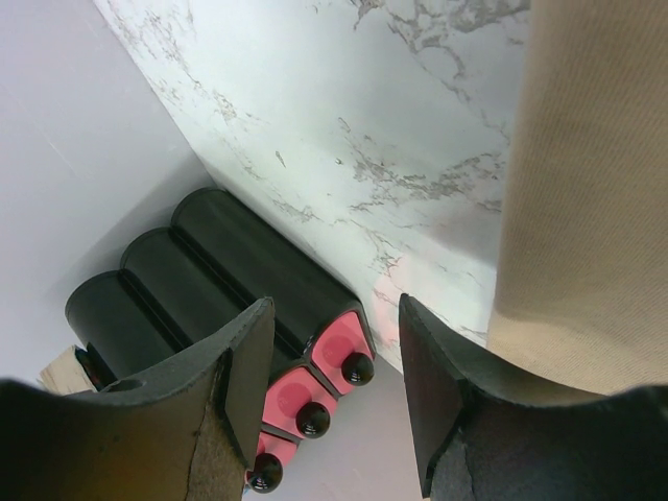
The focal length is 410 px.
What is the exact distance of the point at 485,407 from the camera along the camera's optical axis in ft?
0.202

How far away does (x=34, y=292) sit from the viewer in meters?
0.331

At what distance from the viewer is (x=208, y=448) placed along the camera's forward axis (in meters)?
0.075

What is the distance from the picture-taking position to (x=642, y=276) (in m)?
0.093

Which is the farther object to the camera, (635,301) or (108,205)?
(108,205)

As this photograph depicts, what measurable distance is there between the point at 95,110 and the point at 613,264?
13.24 inches

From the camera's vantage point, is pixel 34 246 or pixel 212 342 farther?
pixel 34 246

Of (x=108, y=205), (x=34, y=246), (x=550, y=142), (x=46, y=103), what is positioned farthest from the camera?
(x=108, y=205)

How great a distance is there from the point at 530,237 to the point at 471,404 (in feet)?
0.193

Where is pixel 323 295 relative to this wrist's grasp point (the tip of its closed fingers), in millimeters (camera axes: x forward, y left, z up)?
(167, 12, -15)

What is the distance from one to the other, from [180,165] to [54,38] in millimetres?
137

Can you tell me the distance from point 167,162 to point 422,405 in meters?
0.338

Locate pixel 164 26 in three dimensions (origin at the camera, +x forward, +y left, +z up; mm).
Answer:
(205, 89, 114)

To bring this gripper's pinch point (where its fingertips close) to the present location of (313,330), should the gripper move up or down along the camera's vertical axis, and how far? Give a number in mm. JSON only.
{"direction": "down", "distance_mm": 39}

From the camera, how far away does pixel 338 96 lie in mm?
135

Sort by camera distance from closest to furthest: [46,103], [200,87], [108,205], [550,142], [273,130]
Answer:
1. [550,142]
2. [273,130]
3. [200,87]
4. [46,103]
5. [108,205]

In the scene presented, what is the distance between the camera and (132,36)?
0.844 ft

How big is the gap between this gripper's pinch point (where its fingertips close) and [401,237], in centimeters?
5.0

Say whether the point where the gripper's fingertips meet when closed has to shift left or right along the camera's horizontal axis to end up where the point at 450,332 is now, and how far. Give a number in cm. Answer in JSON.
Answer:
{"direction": "right", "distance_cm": 3.1}

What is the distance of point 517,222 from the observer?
11.0 centimetres

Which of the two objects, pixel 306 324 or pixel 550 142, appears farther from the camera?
pixel 306 324

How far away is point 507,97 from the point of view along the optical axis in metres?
0.087

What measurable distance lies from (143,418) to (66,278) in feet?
1.194

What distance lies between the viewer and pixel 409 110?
0.373 ft

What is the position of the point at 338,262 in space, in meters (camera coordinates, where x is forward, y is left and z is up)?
(0.293, 0.001, -0.007)

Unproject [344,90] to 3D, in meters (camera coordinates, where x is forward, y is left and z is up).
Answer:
(0.130, -0.002, 0.052)
